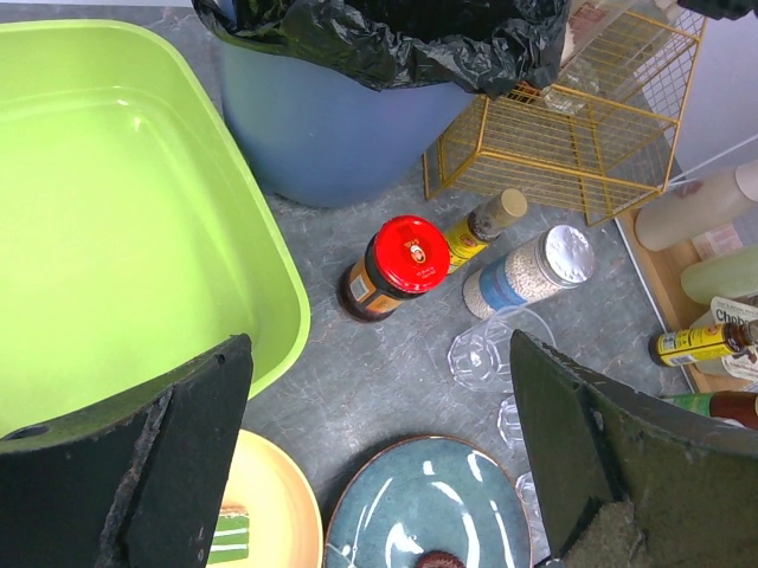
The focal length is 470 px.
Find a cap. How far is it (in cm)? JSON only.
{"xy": [411, 253], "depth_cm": 37.8}
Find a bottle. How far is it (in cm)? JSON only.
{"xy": [699, 343], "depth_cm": 56.4}
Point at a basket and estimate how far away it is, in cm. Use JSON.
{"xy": [585, 144], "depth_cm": 69.5}
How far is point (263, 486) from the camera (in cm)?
40.3
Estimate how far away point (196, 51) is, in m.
0.514
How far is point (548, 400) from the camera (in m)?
0.112
